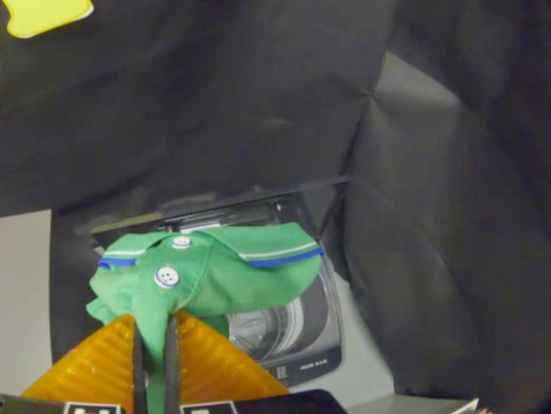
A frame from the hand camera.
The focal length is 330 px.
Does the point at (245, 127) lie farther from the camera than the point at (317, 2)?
yes
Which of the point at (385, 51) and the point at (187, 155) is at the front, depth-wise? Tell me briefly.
Should be the point at (385, 51).
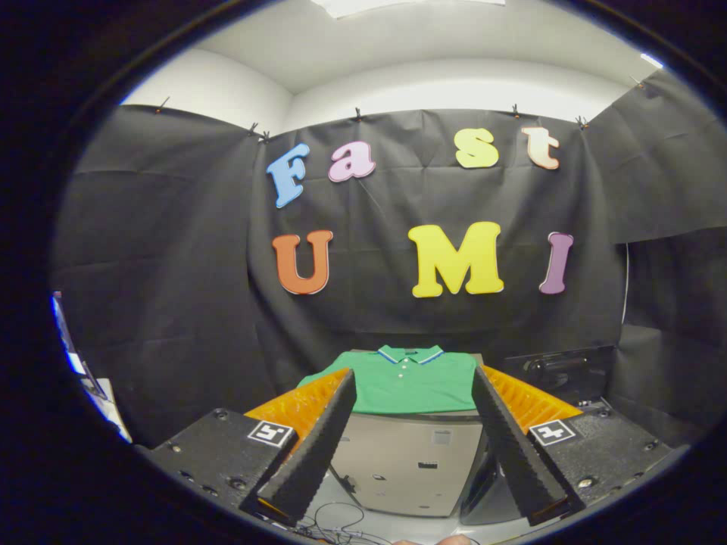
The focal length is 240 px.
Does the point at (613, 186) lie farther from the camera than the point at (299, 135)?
no
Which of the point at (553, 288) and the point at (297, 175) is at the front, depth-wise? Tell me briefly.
Should be the point at (553, 288).
